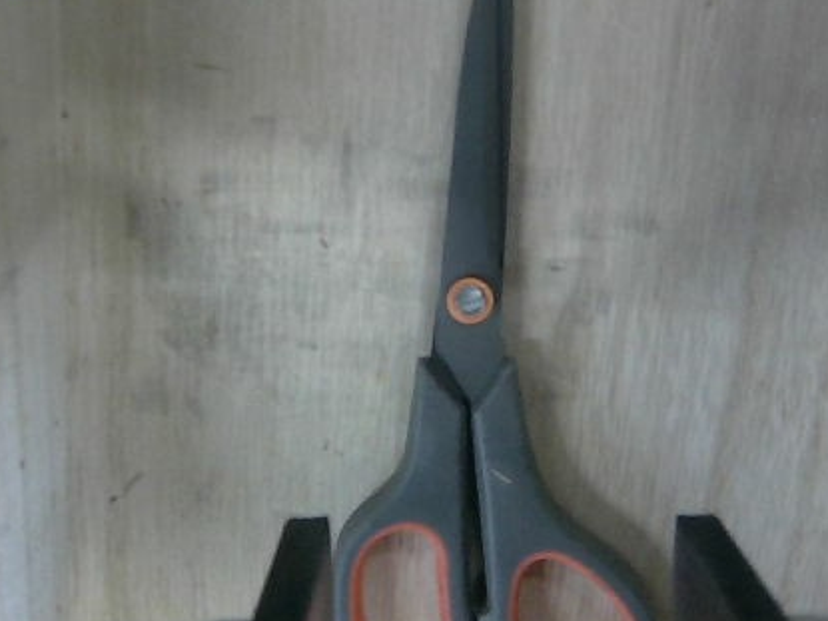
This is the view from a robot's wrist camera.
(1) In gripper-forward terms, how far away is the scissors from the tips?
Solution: about 56 millimeters
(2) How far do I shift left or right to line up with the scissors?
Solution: left 4 millimeters
